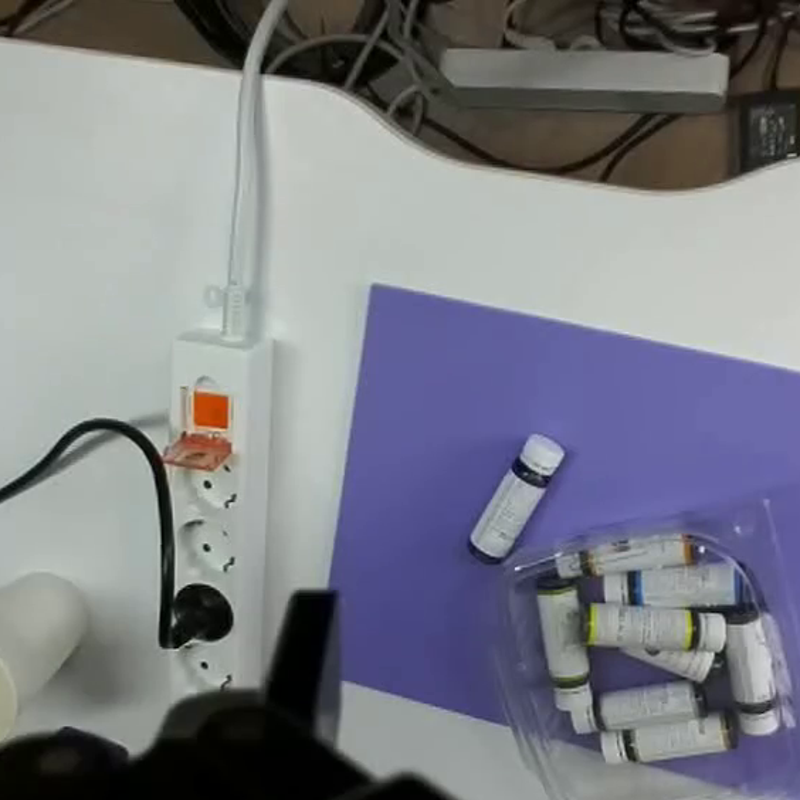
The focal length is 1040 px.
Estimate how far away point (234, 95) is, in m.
0.567
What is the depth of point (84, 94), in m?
0.585
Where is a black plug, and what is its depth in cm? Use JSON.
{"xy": [203, 613], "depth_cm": 64.6}
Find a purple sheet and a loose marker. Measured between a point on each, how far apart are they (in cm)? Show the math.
Purple sheet: at (424, 383), depth ≈ 60.6 cm
Loose marker: at (517, 500), depth ≈ 59.5 cm
Offset in the image plane ≈ 8.6 cm
Depth offset = 60.6 − 59.5 = 1.1 cm
Total distance = √(offset in the image plane² + depth offset²) = √(8.6² + 1.1²) = 8.7 cm
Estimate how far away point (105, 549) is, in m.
0.698
